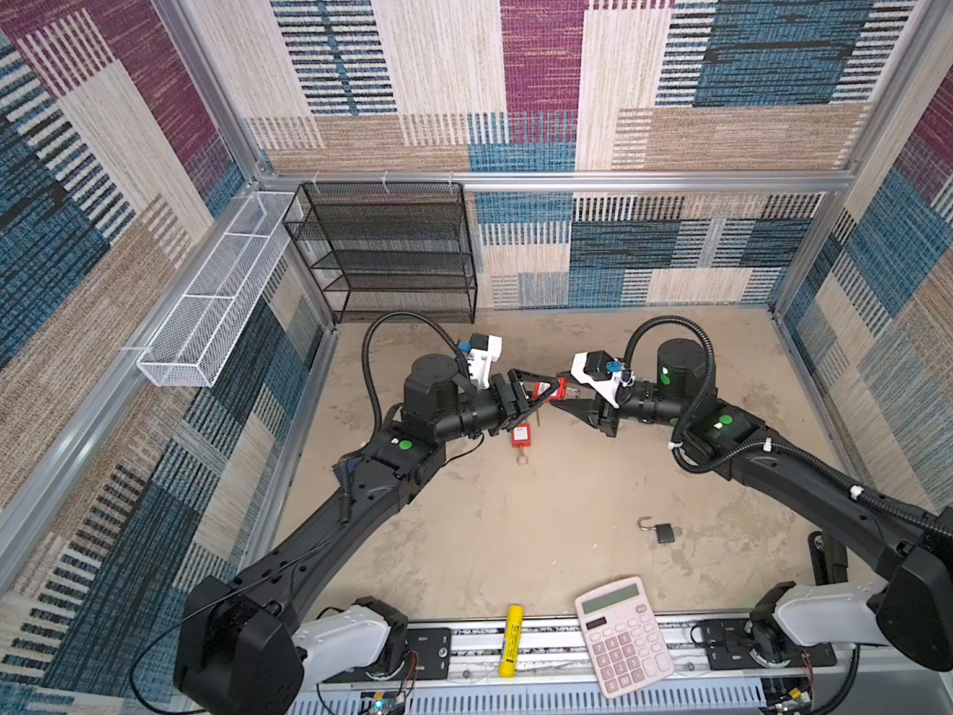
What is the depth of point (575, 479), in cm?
93.7
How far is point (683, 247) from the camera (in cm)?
115.9
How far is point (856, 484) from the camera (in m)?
0.484
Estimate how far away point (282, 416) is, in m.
1.039
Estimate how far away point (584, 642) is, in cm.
75.3
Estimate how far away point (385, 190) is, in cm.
95.3
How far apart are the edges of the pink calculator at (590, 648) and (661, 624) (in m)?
0.119
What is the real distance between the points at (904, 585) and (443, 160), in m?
0.956
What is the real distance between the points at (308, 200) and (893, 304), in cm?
116.1
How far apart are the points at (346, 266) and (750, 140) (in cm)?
93.4
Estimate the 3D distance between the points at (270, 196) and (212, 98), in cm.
18.8
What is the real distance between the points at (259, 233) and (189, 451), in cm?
41.8
